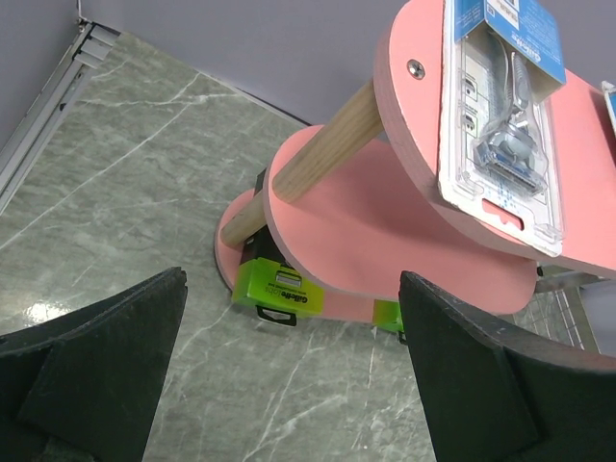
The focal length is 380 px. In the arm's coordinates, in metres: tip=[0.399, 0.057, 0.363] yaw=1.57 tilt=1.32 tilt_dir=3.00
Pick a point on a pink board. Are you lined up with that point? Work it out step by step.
Pink board: pixel (409, 101)
Going straight down, the gripper lands at: (154, 351)
Offset right in the image ≈ 0.058 m
Offset up in the image ≈ 0.102 m
Image right, in the arm's axes = (cos(yaw), sin(yaw)) = (cos(1.57), sin(1.57)) = (0.001, 1.000)
Image up, in the arm's axes = (-sin(yaw), cos(yaw)) = (-1.000, 0.001)
Move = offset right · image right + offset up · image up = 0.058 · (0.001, 1.000) + 0.102 · (-1.000, 0.001) = (-0.102, 0.058) m
Target = tip + move = (0.399, 0.057) + (-0.102, 0.058) = (0.297, 0.115) m
Distance to move = √((-0.102)² + 0.058²) = 0.117 m
Lined up (within 0.02 m)? 0.117 ≥ 0.02, so no
